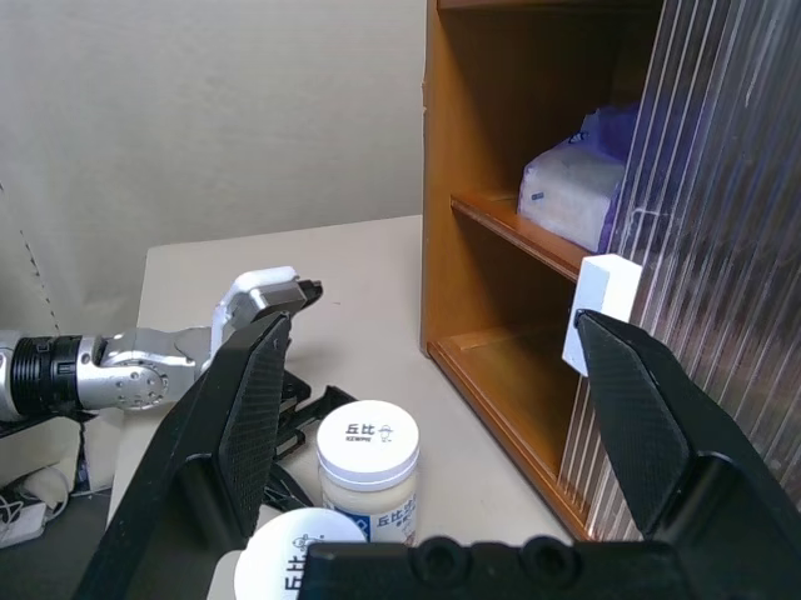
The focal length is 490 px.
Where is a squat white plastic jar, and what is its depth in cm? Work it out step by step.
Position in the image: (368, 440)
Endpoints: (319, 469), (416, 473)
Apparent span = sqrt((416 - 319)**2 + (473 - 469)**2) = 97 px
Real span ~ 4.9 cm
Distance = focal length * real span / apparent span = 490 * 4.9 / 97 = 24.8 cm
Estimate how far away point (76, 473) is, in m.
1.144
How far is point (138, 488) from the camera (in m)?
0.063
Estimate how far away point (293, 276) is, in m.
0.321
